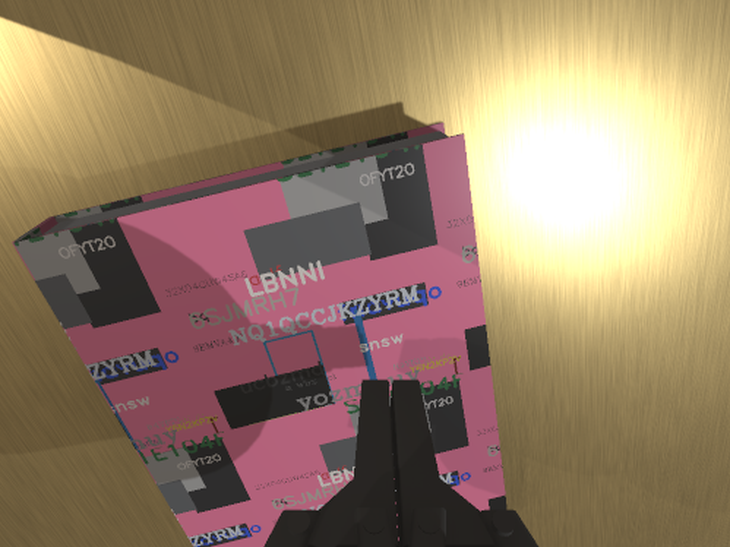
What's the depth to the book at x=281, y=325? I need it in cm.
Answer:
14.0 cm
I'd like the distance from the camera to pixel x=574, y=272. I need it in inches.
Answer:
6.6 in
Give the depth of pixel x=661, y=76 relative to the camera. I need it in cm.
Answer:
14.3 cm
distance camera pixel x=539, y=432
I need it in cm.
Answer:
20.1 cm
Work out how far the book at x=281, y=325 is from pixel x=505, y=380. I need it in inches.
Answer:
3.8 in
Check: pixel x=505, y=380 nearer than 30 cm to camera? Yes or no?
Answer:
yes
